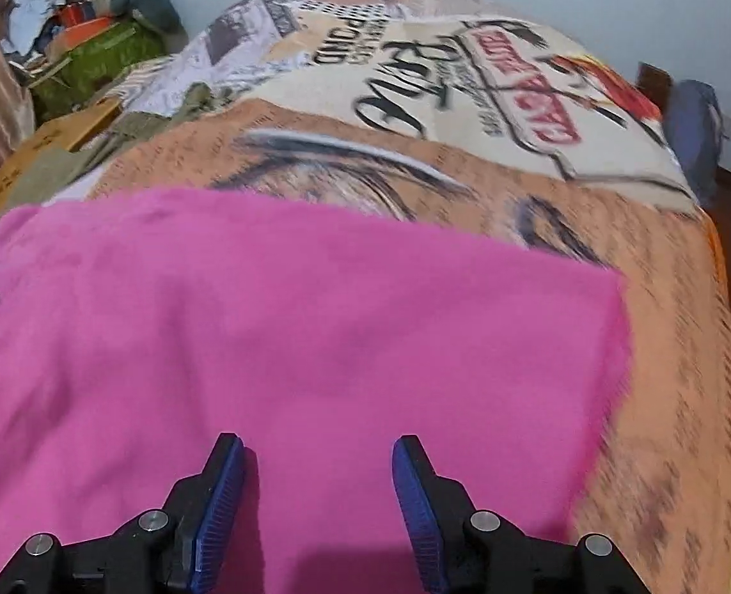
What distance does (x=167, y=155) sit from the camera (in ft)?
0.713

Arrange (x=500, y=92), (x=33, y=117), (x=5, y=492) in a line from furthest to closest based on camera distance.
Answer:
(x=33, y=117) → (x=500, y=92) → (x=5, y=492)

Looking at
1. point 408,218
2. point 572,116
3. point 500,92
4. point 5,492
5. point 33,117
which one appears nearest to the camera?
point 5,492

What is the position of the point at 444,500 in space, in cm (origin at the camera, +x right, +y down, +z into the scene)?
(1.9, 4.6, 8.1)

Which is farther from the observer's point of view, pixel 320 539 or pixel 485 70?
pixel 485 70

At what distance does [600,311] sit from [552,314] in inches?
1.01

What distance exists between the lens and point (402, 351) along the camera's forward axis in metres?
0.133

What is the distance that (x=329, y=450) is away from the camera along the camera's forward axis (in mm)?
111

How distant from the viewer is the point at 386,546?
3.67 inches

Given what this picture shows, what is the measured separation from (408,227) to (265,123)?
127 millimetres

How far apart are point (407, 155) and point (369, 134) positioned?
32 mm

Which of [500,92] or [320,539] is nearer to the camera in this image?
[320,539]

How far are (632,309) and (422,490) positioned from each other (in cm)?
13.9

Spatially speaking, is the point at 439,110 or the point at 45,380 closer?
the point at 45,380

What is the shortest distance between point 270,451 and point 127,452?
0.046m

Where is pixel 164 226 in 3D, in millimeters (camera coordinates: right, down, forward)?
(-91, -35, 163)

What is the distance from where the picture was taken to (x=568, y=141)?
24.9 cm

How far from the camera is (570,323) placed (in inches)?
5.53

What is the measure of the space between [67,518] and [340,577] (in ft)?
0.285

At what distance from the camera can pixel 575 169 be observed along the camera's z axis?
0.226 meters

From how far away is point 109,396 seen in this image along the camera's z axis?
109mm

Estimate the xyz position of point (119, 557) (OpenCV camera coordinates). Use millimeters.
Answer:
(-46, 48, 52)

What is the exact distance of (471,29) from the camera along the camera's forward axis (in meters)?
0.399
